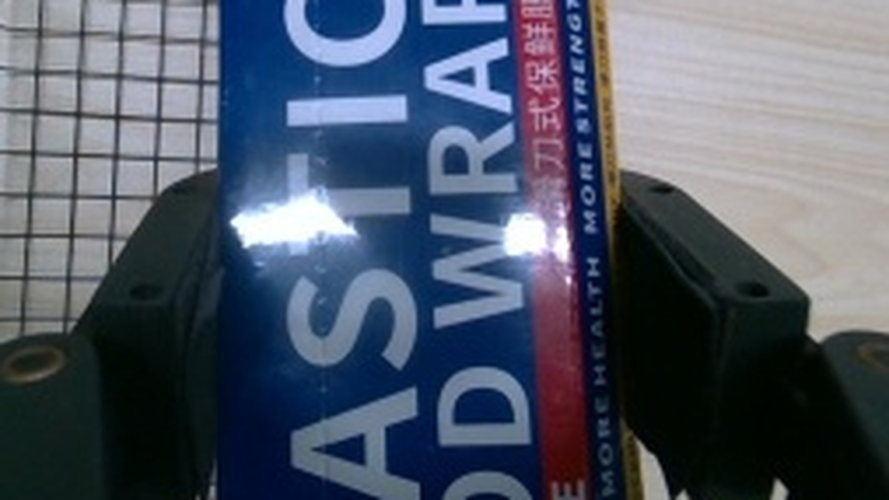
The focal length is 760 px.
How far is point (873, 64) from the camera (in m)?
0.278
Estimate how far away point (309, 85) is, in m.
0.075
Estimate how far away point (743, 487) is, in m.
0.072
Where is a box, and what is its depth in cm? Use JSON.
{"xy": [428, 477], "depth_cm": 7.0}
